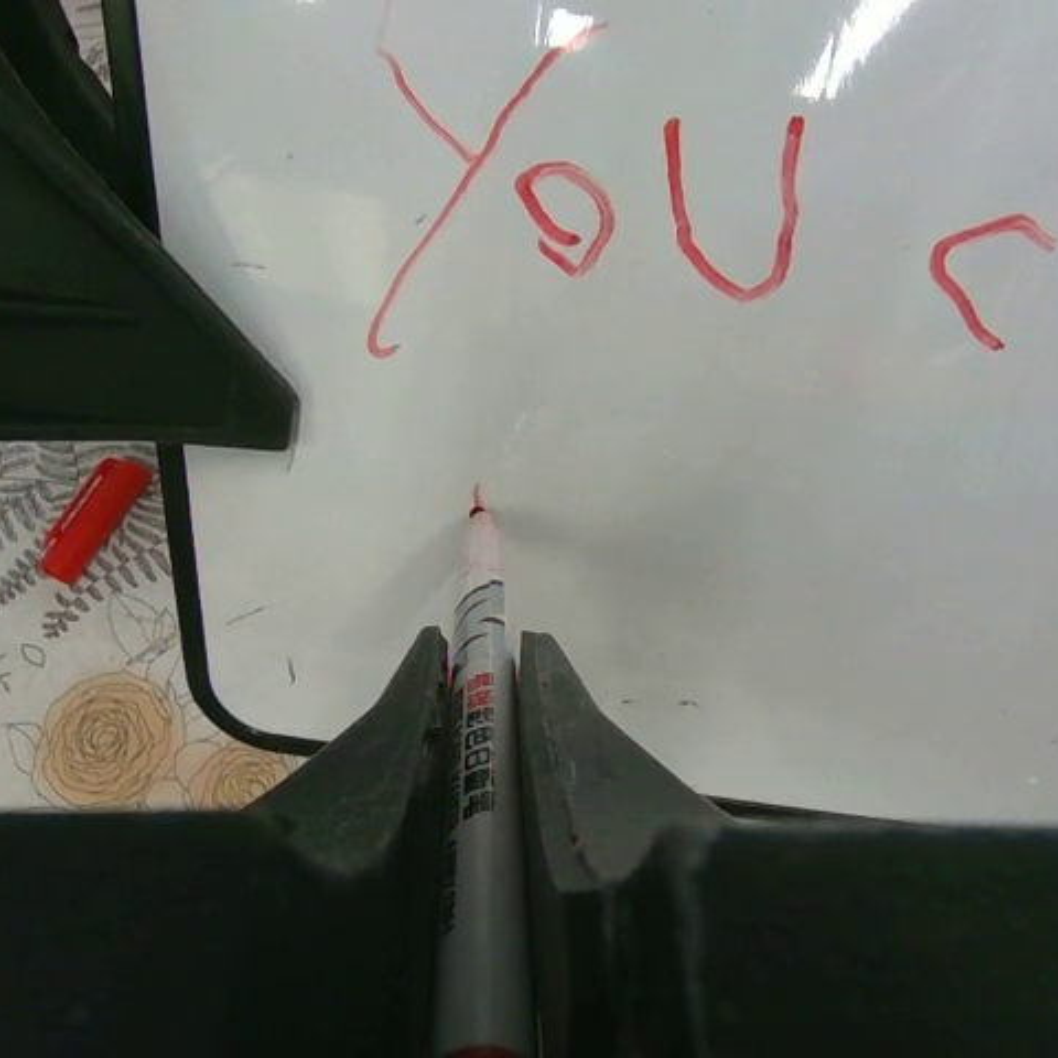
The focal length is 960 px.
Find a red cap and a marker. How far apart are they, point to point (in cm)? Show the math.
Red cap: at (113, 486), depth ≈ 28.8 cm
Marker: at (483, 970), depth ≈ 8.4 cm
Gap in the image plane ≈ 12.7 cm
Depth gap = 28.8 − 8.4 = 20.4 cm
Distance = √(gap in the image plane² + depth gap²) = √(12.7² + 20.4²) = 24.0 cm
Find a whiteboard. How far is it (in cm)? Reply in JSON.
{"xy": [951, 578], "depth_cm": 20.4}
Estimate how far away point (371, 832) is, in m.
0.075
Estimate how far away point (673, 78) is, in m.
0.156
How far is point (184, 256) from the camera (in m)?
0.184
